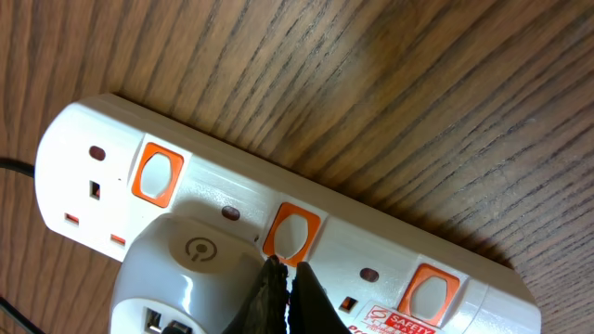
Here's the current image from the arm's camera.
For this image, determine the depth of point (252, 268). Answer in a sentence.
From the viewpoint of this photo, point (252, 268) is 93 mm away.
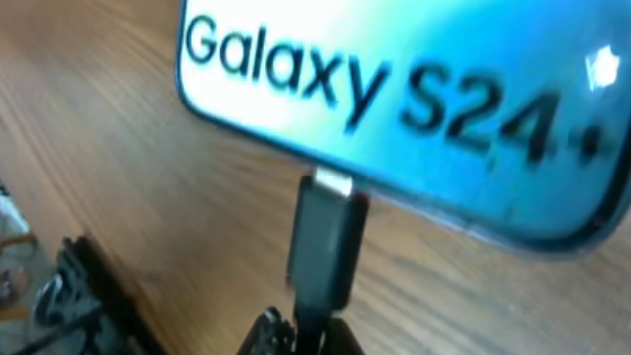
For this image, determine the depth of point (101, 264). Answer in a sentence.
From the viewpoint of this photo, point (101, 264) is 454 mm away.
